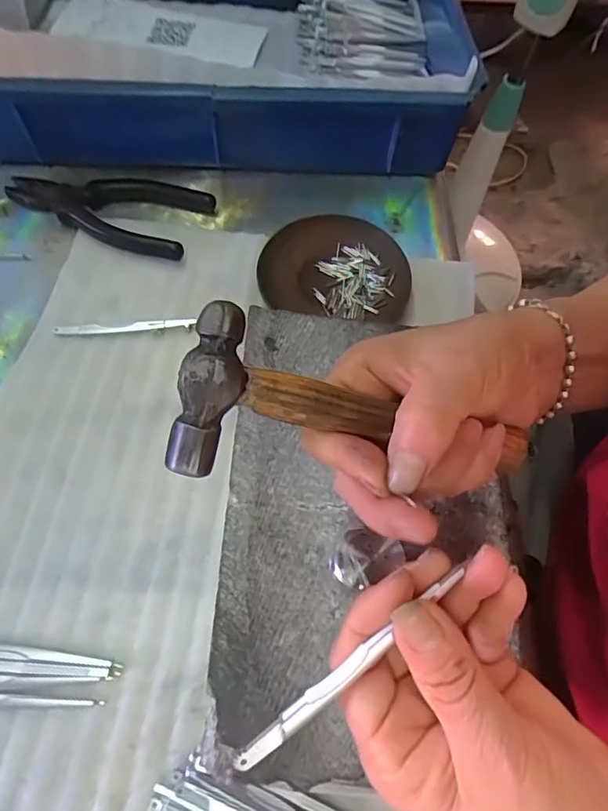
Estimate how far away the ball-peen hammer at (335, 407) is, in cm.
20.4
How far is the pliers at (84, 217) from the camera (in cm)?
41.8
